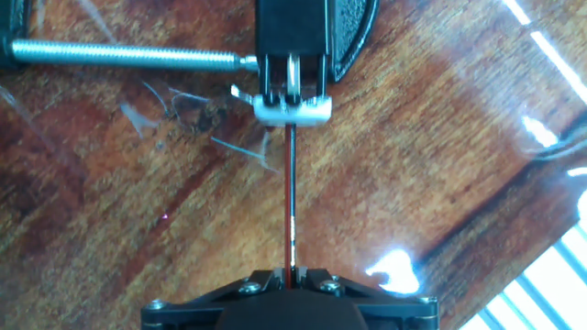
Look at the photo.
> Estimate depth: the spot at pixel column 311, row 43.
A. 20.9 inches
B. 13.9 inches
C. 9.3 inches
C.
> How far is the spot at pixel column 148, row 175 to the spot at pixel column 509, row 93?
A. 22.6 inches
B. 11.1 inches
B.
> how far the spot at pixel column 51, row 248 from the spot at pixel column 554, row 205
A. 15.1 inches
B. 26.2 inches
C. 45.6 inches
A.
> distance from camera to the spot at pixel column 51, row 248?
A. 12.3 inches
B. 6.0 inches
A.
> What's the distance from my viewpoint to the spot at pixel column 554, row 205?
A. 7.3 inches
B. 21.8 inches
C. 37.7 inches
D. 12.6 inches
D.
